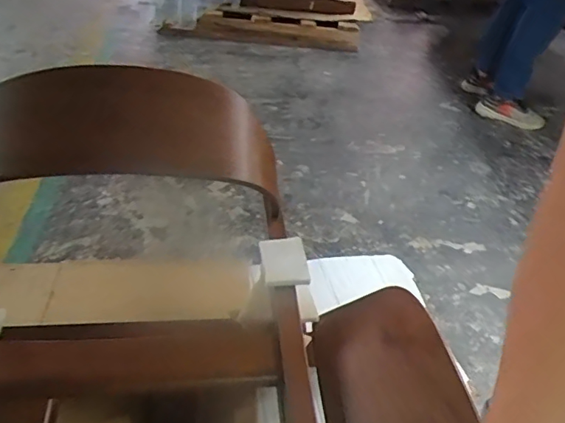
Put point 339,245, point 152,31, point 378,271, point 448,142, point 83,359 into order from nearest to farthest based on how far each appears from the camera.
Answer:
point 83,359
point 378,271
point 339,245
point 448,142
point 152,31

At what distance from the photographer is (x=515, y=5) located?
6.388ft

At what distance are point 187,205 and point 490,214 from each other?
35.29 inches

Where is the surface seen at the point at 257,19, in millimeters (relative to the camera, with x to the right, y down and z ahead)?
(-130, -982, 2660)

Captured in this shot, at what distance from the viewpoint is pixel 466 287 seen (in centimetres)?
129.2

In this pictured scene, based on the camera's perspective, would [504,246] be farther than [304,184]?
No

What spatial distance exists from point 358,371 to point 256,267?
517 mm

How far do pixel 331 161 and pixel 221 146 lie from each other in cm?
91.3

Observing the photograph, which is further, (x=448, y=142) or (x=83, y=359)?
(x=448, y=142)

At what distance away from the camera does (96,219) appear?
139.6 cm

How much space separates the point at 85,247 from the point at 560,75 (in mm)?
1833

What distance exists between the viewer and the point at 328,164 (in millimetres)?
1716

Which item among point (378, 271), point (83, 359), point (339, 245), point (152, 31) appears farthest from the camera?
point (152, 31)

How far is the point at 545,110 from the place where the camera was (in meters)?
2.061

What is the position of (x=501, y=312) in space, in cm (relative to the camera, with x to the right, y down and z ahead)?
(51.3, 23.7, 121.5)

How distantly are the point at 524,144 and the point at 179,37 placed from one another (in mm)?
1612

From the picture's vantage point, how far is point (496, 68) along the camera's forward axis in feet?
6.689

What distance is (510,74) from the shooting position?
2.000 meters

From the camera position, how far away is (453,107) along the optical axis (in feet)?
7.243

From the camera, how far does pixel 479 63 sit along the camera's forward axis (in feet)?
6.772

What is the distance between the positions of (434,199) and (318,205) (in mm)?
378

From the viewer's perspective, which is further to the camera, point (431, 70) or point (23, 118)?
point (431, 70)

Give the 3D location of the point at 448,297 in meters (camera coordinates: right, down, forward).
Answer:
(0.397, 0.206, 1.245)
